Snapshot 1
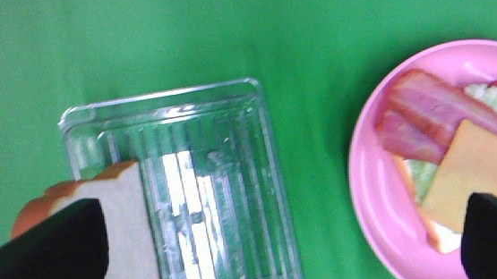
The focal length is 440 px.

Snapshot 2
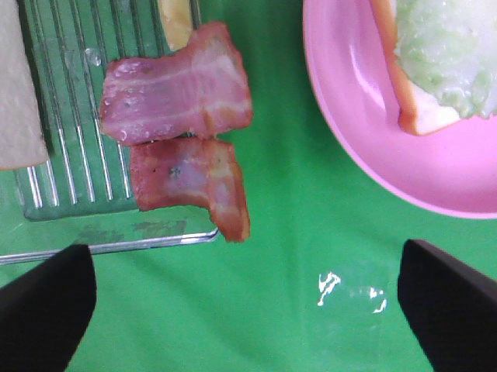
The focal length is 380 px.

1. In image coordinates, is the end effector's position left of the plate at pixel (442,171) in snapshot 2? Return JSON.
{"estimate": true}
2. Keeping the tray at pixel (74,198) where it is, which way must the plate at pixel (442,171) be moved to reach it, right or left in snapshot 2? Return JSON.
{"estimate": "left"}
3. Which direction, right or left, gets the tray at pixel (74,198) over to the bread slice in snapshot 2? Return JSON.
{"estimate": "right"}
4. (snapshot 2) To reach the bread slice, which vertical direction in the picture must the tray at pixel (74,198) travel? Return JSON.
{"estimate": "up"}
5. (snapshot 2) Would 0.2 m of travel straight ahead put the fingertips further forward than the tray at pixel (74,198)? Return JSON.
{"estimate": true}
